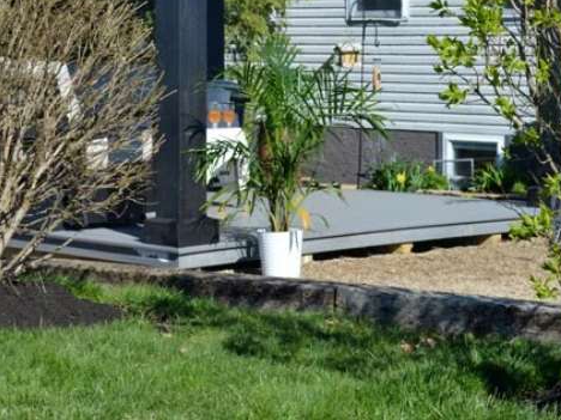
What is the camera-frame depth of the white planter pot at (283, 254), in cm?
1093.8
